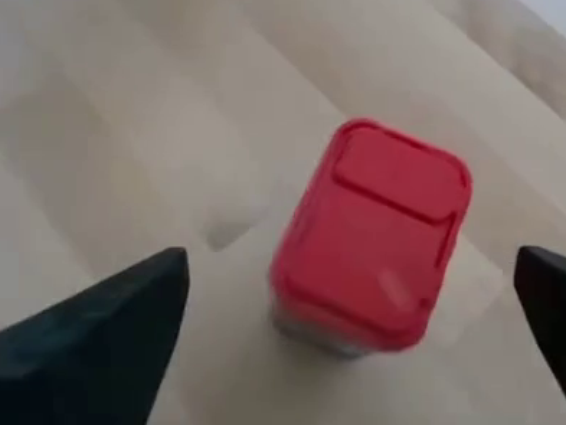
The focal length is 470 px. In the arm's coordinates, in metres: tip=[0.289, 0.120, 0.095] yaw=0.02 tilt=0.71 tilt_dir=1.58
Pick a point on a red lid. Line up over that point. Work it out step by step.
Red lid: pixel (365, 252)
Spot straight below the gripper: (352, 290)
Gap right in the image ≈ 0.003 m
Gap up in the image ≈ 0.011 m
Image right, in the arm's axes = (cos(yaw), sin(yaw)) = (cos(0.02), sin(0.02)) = (1.000, 0.020)
Image up, in the arm's axes = (-sin(yaw), cos(yaw)) = (-0.020, 1.000)
Move = gap right × image right + gap up × image up = 0.003 × (1.000, 0.020) + 0.011 × (-0.020, 1.000) = (0.003, 0.011) m
Target = tip + move = (0.289, 0.120) + (0.003, 0.011) = (0.292, 0.131) m
Length of the move = √(0.003² + 0.011²) = 0.011 m
Already lined up (within 0.02 m)? 0.011 < 0.02, so yes
